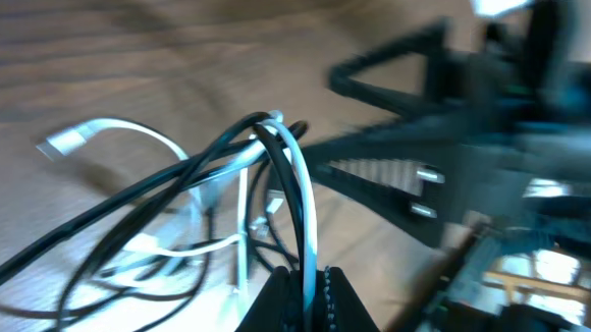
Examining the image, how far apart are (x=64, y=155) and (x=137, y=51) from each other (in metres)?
0.091

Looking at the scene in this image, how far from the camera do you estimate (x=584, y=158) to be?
0.128m

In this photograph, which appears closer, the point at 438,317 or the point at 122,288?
the point at 122,288

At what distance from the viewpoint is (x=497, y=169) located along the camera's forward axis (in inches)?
4.75

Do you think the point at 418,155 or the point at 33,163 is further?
the point at 33,163

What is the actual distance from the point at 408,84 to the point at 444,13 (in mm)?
157

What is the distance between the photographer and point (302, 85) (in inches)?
13.52

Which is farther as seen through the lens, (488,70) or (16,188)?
(16,188)

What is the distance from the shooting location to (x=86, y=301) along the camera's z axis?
0.767ft

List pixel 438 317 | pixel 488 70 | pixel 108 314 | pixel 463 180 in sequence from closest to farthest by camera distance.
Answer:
pixel 463 180 → pixel 488 70 → pixel 108 314 → pixel 438 317

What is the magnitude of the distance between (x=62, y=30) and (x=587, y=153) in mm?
305

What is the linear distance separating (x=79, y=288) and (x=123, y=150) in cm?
10.1

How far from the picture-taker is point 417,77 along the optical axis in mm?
457

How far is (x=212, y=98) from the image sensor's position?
288mm

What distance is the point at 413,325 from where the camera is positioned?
1.404ft

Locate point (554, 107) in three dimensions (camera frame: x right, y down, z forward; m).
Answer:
(0.107, -0.024, 0.131)

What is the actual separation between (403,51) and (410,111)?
0.126 ft

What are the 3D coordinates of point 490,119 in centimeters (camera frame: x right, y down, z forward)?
(7.4, -1.7, 12.1)

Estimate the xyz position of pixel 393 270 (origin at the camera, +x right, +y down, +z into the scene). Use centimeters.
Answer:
(12.9, 13.6, 42.5)

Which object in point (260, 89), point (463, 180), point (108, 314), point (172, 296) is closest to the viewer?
point (463, 180)

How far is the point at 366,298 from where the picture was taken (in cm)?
39.6

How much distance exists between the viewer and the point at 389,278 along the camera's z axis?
421 mm

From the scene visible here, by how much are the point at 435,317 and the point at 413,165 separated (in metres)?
0.400
